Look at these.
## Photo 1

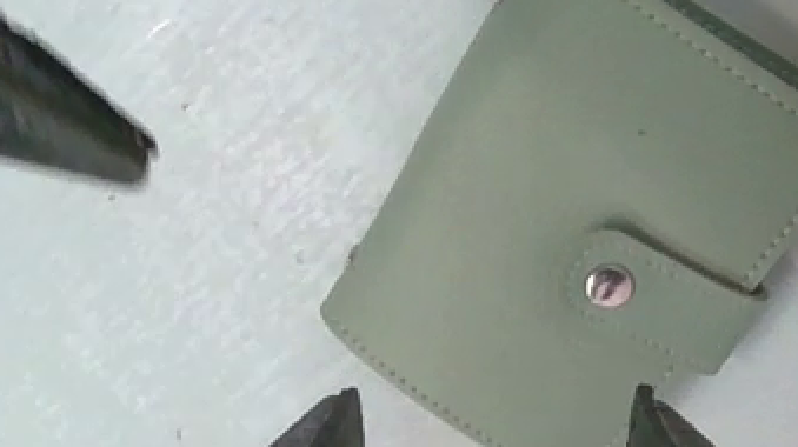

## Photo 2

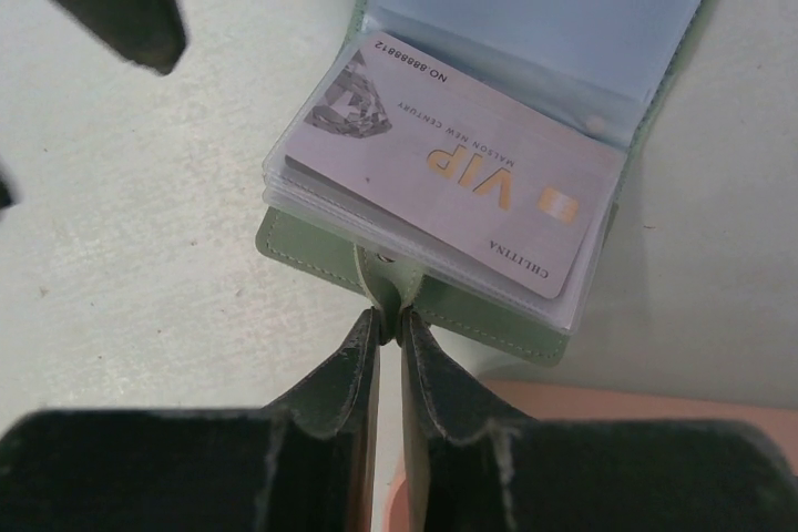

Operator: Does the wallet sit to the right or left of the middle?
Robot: Right
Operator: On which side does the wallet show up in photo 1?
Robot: Right
